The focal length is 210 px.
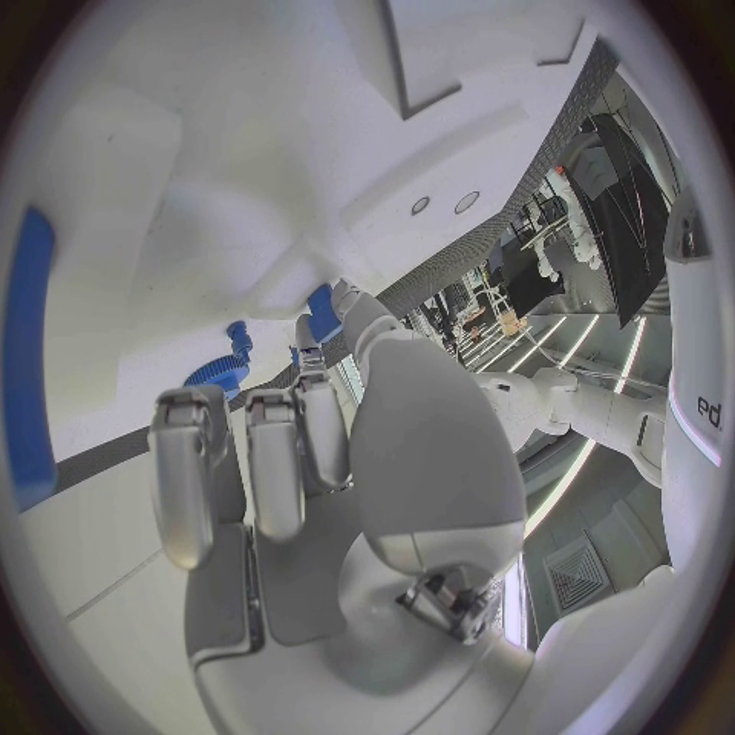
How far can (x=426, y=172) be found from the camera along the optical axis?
8.1 centimetres

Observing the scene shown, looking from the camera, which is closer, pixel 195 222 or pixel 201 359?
pixel 195 222

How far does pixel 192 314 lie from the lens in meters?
0.08

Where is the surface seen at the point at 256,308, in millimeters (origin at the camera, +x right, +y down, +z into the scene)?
(-65, -30, 118)

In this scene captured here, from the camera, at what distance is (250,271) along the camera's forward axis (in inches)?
3.44

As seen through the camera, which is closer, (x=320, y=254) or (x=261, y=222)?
(x=261, y=222)

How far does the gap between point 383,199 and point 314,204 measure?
0.03 m

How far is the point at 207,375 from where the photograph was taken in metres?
0.13

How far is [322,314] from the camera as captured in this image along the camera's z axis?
13.2 centimetres

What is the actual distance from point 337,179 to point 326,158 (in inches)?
0.46

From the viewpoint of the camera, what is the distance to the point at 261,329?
0.15 metres

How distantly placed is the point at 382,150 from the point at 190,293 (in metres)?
0.09

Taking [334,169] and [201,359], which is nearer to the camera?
[334,169]

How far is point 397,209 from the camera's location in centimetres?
9.8

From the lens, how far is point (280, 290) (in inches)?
4.64

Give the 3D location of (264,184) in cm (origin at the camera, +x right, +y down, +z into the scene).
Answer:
(-3.2, -4.9, 5.4)

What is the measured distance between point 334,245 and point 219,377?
12.1cm

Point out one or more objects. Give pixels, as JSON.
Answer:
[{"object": "white arm casing", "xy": [708, 411]}]
